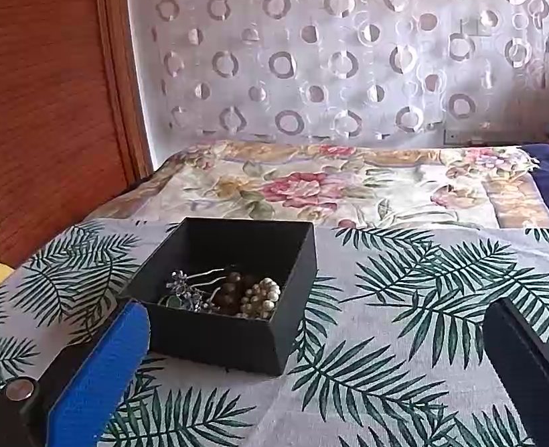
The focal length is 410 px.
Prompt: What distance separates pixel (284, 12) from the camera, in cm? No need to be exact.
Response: 195 cm

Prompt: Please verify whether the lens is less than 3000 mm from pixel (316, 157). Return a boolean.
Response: true

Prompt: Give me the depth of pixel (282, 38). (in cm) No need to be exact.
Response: 202 cm

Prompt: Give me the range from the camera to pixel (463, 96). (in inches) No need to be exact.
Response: 75 in

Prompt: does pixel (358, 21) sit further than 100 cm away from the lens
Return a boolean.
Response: true

